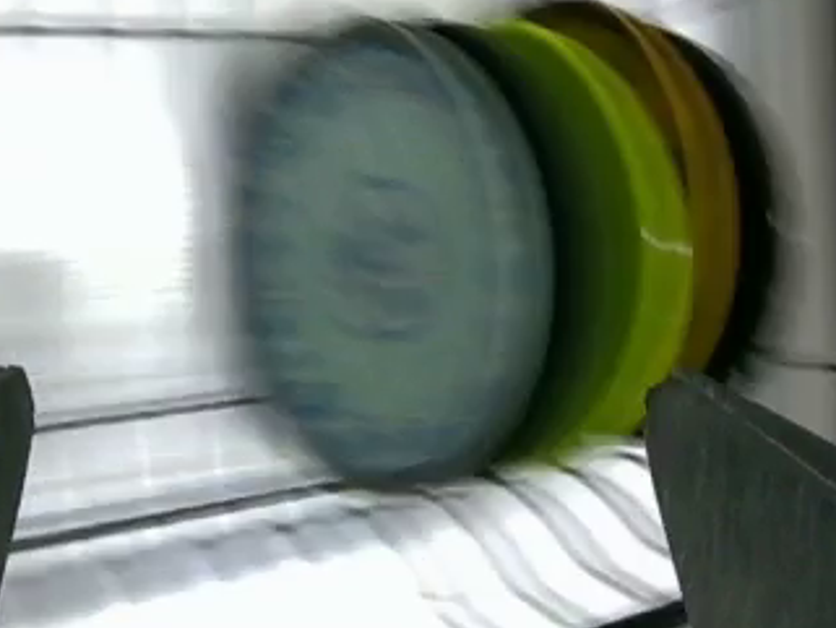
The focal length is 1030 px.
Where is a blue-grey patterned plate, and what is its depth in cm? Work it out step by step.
Position in the image: (394, 246)
Edge pixels: (372, 23), (414, 479)
Span in pixels = sqrt((414 - 372)^2 + (479 - 23)^2) = 458 px
True span ≈ 13.6 cm
Depth = focal length * true span / span in pixels = 1030 * 13.6 / 458 = 30.6 cm
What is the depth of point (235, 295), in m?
0.375
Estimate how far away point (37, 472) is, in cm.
34.9
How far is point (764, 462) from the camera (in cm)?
10.8
